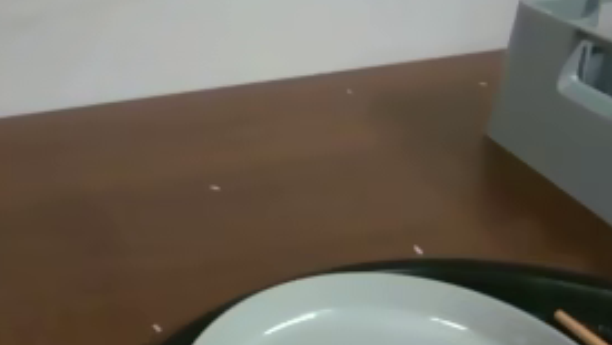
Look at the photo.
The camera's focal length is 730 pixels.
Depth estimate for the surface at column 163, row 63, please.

It's about 62.8 centimeters away.

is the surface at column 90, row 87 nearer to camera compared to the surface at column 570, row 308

No.

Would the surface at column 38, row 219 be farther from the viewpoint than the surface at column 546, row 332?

Yes.

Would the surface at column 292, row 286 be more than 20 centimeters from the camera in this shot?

Yes.

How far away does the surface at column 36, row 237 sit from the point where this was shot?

Approximately 42.9 centimeters.

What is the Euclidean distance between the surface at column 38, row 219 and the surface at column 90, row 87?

They're about 19.3 centimeters apart.

